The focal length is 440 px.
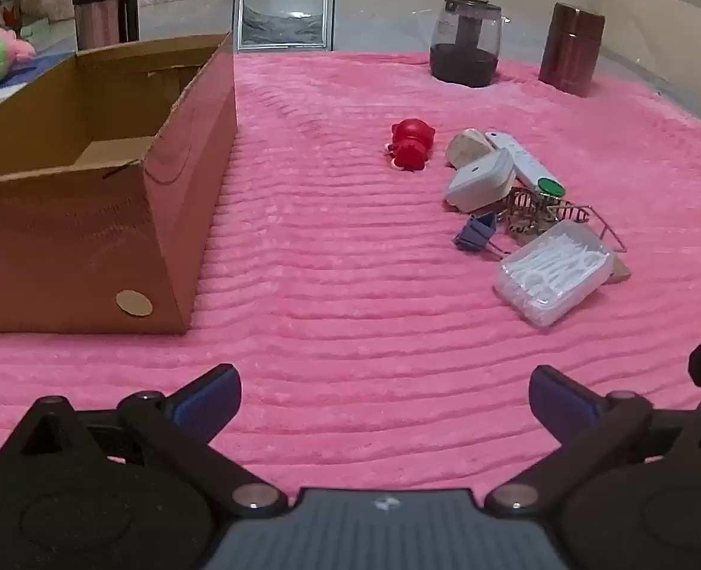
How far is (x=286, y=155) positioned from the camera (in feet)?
1.515

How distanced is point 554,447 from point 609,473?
189 mm

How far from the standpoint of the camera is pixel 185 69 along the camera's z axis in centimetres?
44.8

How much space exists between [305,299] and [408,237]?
113 millimetres

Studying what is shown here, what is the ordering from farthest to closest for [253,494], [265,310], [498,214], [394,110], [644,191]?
1. [394,110]
2. [644,191]
3. [498,214]
4. [265,310]
5. [253,494]

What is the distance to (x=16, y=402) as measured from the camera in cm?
22.4

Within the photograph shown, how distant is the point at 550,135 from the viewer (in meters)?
0.547

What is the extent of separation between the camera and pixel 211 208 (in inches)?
14.44

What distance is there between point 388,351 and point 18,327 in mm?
270

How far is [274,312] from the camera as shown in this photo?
295mm

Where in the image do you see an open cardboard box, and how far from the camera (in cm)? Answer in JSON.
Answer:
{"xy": [99, 193], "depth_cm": 20.4}

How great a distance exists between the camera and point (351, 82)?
63.5 centimetres

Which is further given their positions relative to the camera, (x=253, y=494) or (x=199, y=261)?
(x=199, y=261)

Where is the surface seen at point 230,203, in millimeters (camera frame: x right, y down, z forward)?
(-113, -74, 400)

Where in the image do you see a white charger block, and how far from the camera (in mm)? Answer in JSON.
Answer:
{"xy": [480, 180], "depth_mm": 367}

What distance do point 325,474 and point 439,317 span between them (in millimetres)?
139

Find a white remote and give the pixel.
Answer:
(523, 162)

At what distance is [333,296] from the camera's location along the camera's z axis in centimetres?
31.2

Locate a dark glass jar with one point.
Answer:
(467, 41)

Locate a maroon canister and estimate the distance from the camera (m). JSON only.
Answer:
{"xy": [572, 47], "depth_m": 0.687}

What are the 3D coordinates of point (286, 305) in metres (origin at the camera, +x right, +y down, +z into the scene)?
(-0.043, 0.014, 0.300)

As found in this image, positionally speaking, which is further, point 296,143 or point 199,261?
point 296,143

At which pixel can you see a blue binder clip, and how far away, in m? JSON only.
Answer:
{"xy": [474, 231], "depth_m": 0.346}
